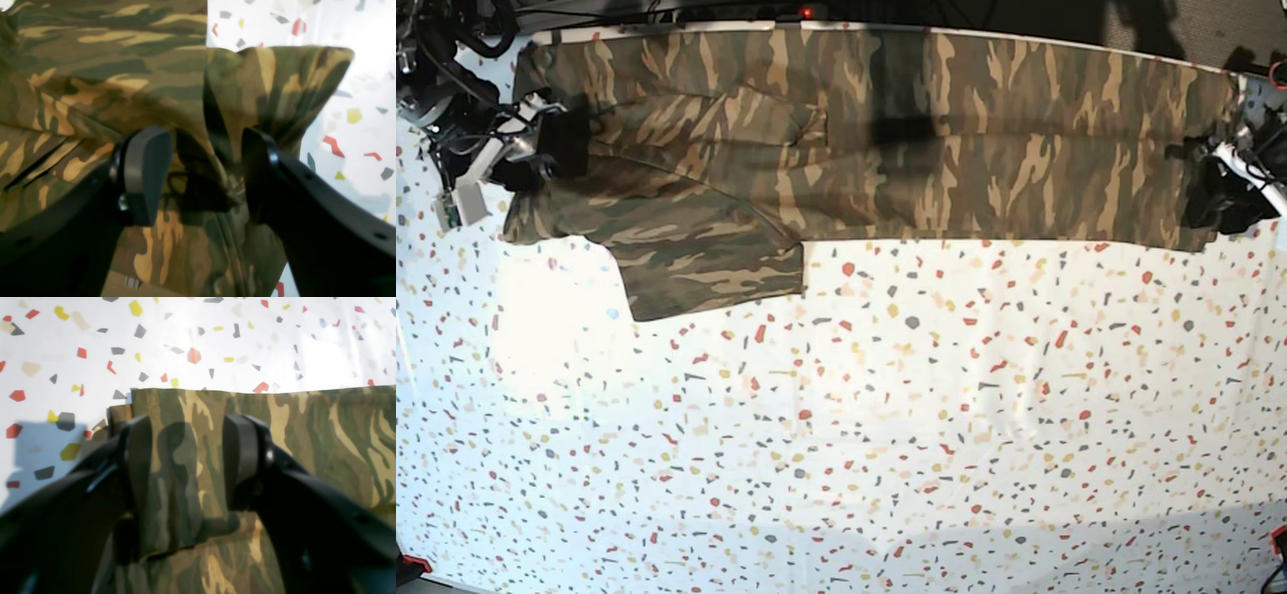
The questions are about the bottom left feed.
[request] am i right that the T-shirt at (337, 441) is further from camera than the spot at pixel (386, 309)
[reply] no
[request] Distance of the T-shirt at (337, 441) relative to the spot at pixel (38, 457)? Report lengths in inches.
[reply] about 9.2in
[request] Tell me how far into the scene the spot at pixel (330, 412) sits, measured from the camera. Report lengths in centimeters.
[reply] about 19.9cm
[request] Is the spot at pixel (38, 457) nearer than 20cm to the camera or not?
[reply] yes
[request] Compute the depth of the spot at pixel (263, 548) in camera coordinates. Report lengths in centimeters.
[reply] about 17.2cm
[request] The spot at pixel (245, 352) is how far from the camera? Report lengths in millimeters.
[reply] about 197mm
